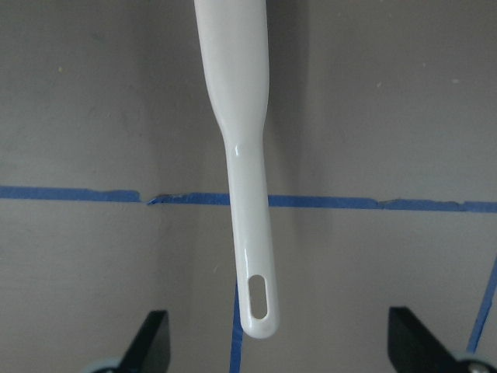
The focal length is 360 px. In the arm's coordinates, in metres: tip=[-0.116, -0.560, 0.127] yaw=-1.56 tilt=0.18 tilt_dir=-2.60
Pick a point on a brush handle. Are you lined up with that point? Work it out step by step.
Brush handle: pixel (248, 194)
Spot straight below the gripper: (259, 253)
Error right in the picture ≈ -0.006 m
Error up in the picture ≈ 0.036 m
Picture right, in the arm's axes = (cos(yaw), sin(yaw)) = (cos(-1.56), sin(-1.56)) = (0.011, -1.000)
Picture up, in the arm's axes = (-sin(yaw), cos(yaw)) = (1.000, 0.011)
Move = error right × picture right + error up × picture up = -0.006 × (0.011, -1.000) + 0.036 × (1.000, 0.011) = (0.036, 0.006) m
Target = tip + move = (-0.116, -0.560) + (0.036, 0.006) = (-0.080, -0.554) m
Distance to move = √(0.036² + 0.006²) = 0.036 m
Lined up (within 0.02 m)? 0.036 ≥ 0.02, so no
